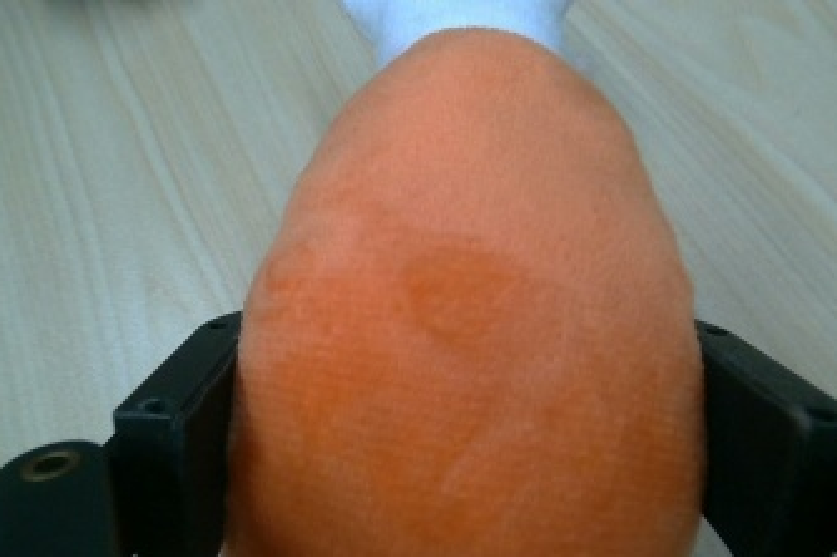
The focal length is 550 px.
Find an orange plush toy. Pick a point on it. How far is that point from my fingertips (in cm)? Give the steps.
Where the fingertips would meet: at (445, 342), depth ≈ 11.2 cm
Orange plush toy: at (467, 445), depth ≈ 5.9 cm
Forward = object depth - fingertip depth = 5.9 - 11.2 = -5.3 cm
Right of the fingertips ≈ -0.2 cm
Down from the fingertips ≈ 0.7 cm
Distance = sqrt(forward^2 + right^2 + down^2) = sqrt((-5.3)^2 + (-0.2)^2 + 0.7^2) = 5.3 cm
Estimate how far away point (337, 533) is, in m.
0.062
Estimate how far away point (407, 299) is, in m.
0.062
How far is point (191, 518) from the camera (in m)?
0.066
